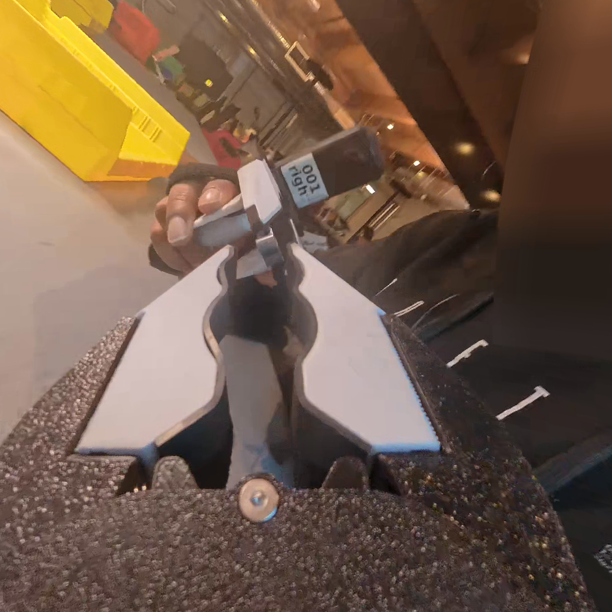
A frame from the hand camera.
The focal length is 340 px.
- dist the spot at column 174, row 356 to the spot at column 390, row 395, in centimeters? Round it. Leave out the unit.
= 5
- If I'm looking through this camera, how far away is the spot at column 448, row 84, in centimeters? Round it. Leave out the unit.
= 391
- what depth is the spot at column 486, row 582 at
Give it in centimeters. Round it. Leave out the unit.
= 5
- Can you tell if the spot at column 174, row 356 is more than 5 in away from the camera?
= No
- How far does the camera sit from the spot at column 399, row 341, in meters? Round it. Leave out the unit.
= 0.09
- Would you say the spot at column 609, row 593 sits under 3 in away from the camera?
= No
